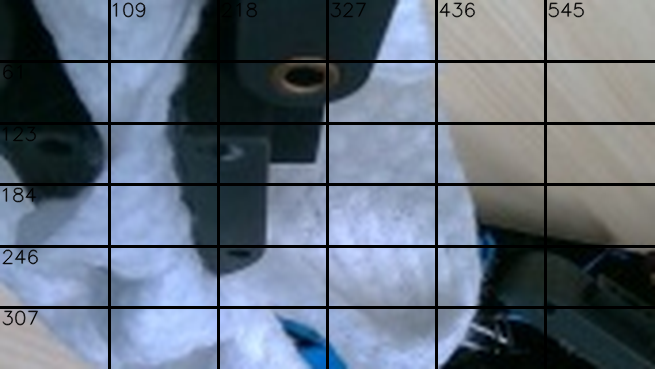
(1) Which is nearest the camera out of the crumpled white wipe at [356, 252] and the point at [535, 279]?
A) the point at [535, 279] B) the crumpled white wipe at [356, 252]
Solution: B) the crumpled white wipe at [356, 252]
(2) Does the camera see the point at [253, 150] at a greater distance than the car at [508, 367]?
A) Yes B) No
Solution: B) No
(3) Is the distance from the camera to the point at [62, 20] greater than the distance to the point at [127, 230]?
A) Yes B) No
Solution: B) No
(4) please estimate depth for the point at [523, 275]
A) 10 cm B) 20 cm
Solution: B) 20 cm
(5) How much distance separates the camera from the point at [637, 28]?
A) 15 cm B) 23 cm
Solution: B) 23 cm
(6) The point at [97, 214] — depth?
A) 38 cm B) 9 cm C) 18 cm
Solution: B) 9 cm
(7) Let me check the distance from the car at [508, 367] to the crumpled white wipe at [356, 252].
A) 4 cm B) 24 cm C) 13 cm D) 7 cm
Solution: C) 13 cm
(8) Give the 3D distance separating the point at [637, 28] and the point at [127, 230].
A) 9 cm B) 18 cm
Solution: B) 18 cm
